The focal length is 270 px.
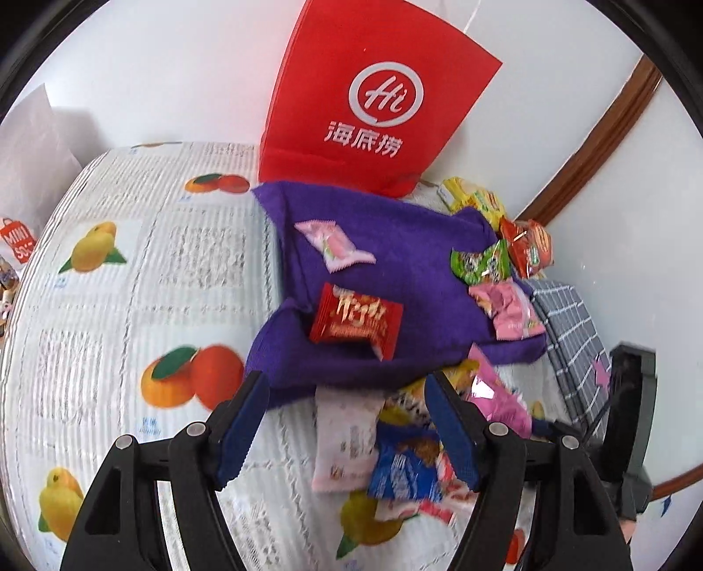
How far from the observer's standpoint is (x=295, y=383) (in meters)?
0.167

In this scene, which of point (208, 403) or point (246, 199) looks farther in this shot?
point (246, 199)

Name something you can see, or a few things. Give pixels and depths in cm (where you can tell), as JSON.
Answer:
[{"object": "fruit-print tablecloth", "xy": [110, 308]}, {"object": "blue packet", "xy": [404, 475], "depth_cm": 15.5}, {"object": "white-pink packet", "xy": [343, 439], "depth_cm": 16.8}]

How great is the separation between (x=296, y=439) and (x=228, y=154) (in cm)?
37.0

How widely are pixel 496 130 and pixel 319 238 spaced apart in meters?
0.443

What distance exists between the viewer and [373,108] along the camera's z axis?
23.9cm

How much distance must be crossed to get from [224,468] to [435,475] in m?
0.153

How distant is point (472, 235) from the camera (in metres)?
0.378

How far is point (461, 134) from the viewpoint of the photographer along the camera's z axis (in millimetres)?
395

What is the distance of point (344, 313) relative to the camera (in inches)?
8.54

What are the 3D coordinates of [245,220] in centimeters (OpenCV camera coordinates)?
(-10.6, -8.9, 26.0)

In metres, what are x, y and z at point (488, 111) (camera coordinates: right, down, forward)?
(0.258, -0.354, 0.349)

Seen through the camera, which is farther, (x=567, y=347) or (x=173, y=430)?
(x=567, y=347)

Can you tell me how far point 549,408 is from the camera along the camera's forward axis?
0.279m

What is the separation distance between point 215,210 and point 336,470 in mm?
269

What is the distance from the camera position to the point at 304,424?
0.589 feet

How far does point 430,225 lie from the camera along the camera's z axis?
349 millimetres

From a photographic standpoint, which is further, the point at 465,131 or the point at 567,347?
the point at 465,131
